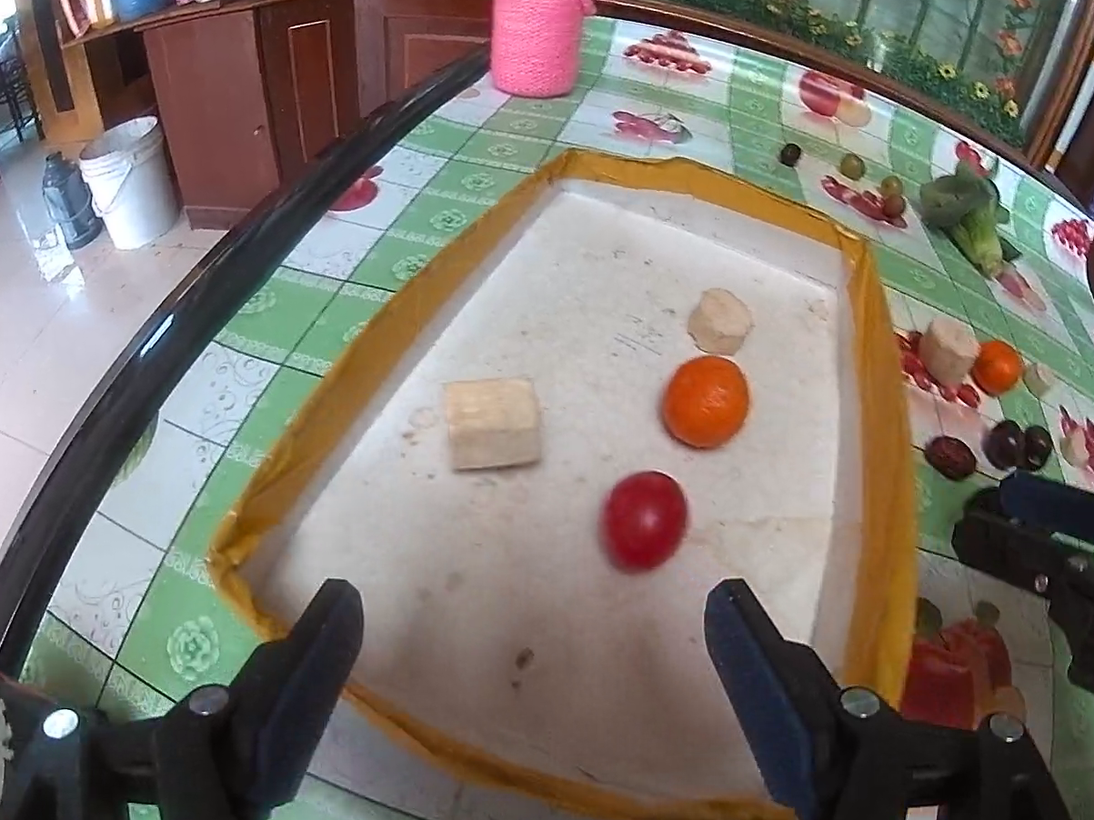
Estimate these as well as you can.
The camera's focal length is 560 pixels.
**How wide must the gripper open to fit around the cherry tomato at 643,515? Round it. Reply in plain English.**
The width of the cherry tomato at 643,515 is 0.03 meters.

**What's the grasp width for the orange at 704,405? Round it. Reply in plain English.**
The width across the orange at 704,405 works out to 0.03 meters.

**I'm trying to tell which is farther from the camera, the cherry tomato at 643,515 or the dark round fruit at 947,454. Reply in plain English.**
Between the cherry tomato at 643,515 and the dark round fruit at 947,454, the more distant from the lens is the dark round fruit.

**How far back from the lens is the orange at 704,405? Round it. Reply in plain English.**
The range from the camera to the orange at 704,405 is 0.20 meters.

